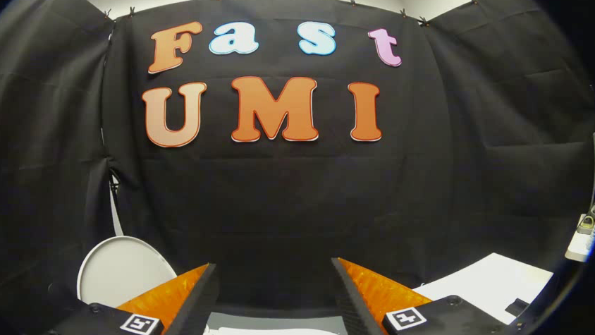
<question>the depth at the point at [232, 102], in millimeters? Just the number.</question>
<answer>1022</answer>
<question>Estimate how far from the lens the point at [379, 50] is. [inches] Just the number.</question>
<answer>45</answer>
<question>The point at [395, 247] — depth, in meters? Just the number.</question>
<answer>1.17</answer>
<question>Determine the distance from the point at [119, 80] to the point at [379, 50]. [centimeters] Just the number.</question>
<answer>150</answer>
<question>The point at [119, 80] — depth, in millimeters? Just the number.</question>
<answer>903</answer>
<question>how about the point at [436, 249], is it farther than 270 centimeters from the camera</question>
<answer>No.</answer>
